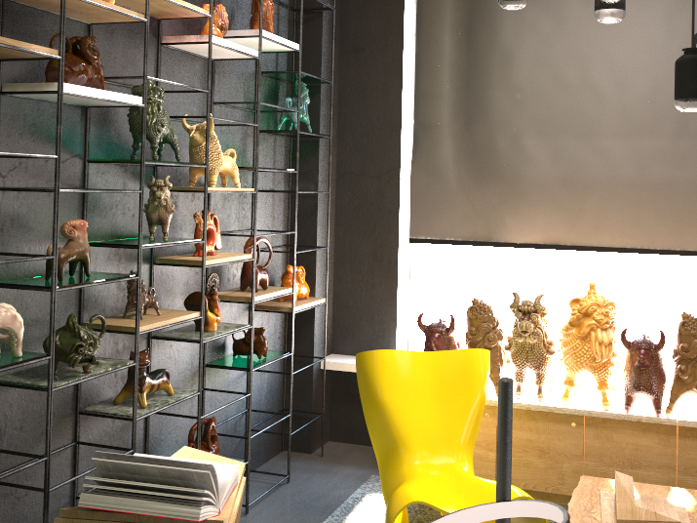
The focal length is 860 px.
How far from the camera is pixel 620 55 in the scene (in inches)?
194

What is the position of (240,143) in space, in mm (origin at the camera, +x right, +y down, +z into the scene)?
(-594, -645, 4712)

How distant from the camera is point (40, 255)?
2970 mm

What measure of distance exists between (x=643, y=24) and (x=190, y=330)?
307cm

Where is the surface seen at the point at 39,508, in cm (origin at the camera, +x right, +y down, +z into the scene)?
(-116, 92, 341)

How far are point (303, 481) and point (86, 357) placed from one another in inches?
85.0

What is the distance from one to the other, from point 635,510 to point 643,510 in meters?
0.03

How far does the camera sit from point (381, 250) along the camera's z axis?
18.1 ft

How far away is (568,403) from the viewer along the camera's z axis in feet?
15.2

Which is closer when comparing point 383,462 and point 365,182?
point 383,462

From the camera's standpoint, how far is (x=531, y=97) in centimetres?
510

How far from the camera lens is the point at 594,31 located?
496cm

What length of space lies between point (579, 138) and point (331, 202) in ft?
5.26

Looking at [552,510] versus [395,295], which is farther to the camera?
[395,295]

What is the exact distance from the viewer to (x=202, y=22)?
4248 millimetres

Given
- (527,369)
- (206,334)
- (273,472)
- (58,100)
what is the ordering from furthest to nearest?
(273,472) → (527,369) → (206,334) → (58,100)

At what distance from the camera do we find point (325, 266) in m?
5.50

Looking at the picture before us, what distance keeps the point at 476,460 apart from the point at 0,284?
2.74 metres

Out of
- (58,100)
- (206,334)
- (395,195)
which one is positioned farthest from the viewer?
(395,195)

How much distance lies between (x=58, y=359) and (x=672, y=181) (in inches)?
136

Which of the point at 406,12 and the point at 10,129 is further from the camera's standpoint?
the point at 406,12

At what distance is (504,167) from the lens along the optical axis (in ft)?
17.0

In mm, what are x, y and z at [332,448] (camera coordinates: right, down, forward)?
(-95, 1164, 5594)
